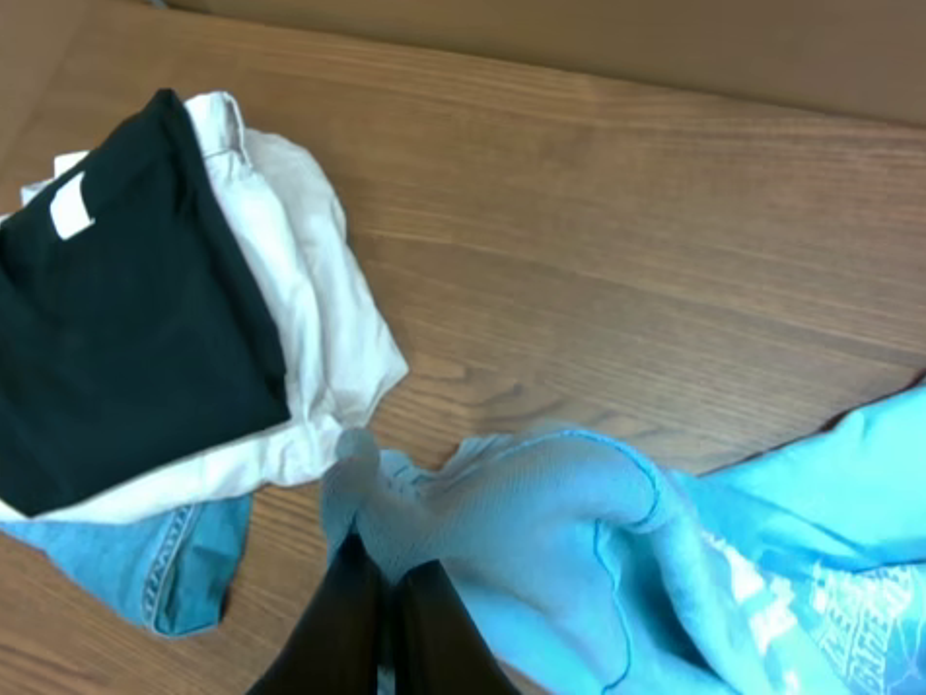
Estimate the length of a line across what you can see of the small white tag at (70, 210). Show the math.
Real span: about 3.1 cm
Opposite edges: (65, 185), (75, 235)
Span in the image = sqrt((75 - 65)^2 + (235 - 185)^2) = 51 px
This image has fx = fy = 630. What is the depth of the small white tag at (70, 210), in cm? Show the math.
Distance = focal length * real span / span in the image = 630 * 3.1 / 51 = 38.3 cm
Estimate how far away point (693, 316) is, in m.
0.424
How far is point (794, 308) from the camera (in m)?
0.412
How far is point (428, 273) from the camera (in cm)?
47.0
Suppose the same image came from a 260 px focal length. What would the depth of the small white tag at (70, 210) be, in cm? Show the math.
Distance = focal length * real span / span in the image = 260 * 3.1 / 51 = 15.8 cm
